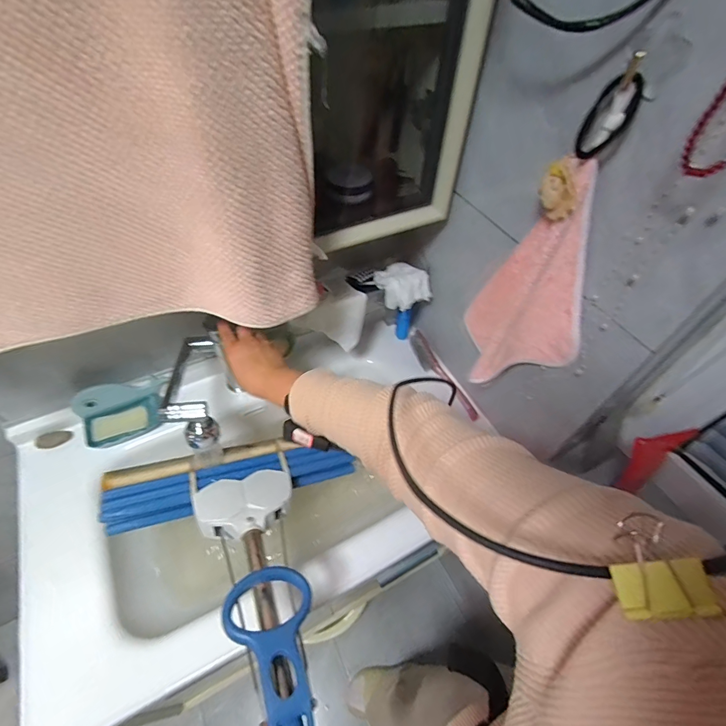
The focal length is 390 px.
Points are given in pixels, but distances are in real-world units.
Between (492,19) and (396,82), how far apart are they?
150 mm

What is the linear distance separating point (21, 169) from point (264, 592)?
1.635 feet

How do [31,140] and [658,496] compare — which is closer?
[31,140]

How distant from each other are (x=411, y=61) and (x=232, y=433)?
707 millimetres

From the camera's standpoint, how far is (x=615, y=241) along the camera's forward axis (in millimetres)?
414

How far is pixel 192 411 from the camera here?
0.554m

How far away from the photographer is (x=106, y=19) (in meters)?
0.288

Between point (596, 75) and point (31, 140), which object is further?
point (596, 75)

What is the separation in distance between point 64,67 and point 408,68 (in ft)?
1.374

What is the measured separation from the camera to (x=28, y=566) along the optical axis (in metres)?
0.578

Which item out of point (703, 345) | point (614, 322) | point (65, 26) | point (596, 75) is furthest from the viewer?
point (703, 345)

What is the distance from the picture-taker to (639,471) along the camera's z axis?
20.70 inches

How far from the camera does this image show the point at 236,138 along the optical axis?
34.6 centimetres

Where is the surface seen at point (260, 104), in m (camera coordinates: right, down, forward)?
(-0.089, -0.224, 0.339)

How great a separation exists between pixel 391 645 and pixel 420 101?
4.391ft

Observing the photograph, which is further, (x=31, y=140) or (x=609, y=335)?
(x=609, y=335)

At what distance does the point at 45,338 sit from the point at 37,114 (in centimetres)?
25.2

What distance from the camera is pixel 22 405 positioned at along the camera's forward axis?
677 millimetres

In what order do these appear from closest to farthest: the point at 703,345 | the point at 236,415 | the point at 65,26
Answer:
the point at 65,26
the point at 703,345
the point at 236,415

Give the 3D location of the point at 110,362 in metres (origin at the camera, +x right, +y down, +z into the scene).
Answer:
(-0.466, 0.000, 0.719)

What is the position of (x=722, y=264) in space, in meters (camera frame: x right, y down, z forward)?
(0.328, -0.090, 0.356)

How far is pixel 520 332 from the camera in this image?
0.559 metres

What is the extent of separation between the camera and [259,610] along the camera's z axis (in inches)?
18.10
